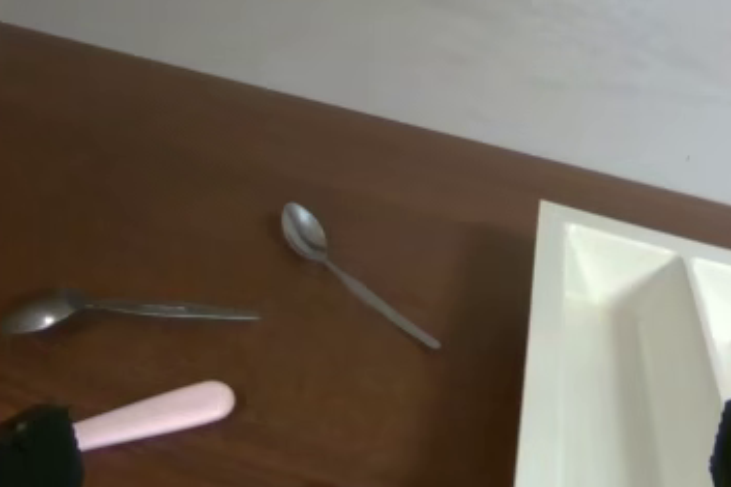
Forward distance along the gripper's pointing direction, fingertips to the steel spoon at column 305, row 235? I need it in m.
About 0.312 metres
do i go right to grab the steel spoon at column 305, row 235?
No
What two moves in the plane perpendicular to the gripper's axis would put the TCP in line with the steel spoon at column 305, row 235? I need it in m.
0.063 metres left / 0.142 metres down
